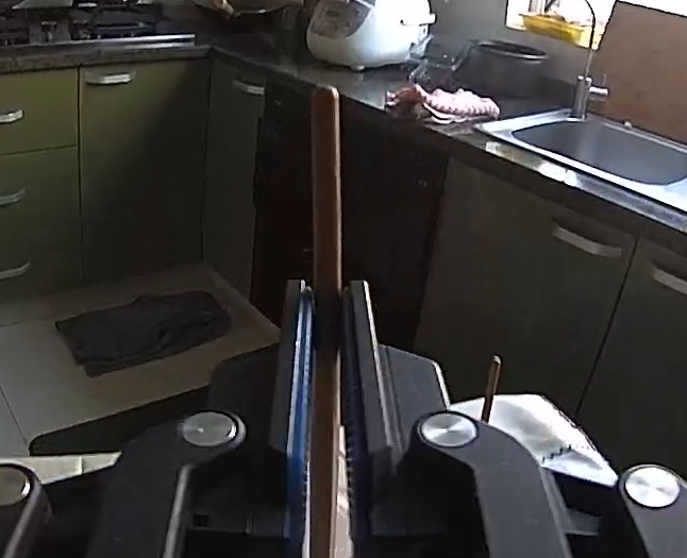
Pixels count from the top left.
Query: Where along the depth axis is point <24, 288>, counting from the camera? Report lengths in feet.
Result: approximately 5.5 ft
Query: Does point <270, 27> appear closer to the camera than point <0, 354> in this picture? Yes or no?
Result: no
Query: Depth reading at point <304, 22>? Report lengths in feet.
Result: approximately 5.9 ft
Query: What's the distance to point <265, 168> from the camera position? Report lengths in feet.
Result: approximately 5.3 ft
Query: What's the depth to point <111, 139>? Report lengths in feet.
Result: approximately 5.4 ft
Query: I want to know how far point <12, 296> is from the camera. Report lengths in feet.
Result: approximately 5.5 ft
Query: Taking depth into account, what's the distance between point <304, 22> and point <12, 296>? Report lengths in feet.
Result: approximately 3.8 ft
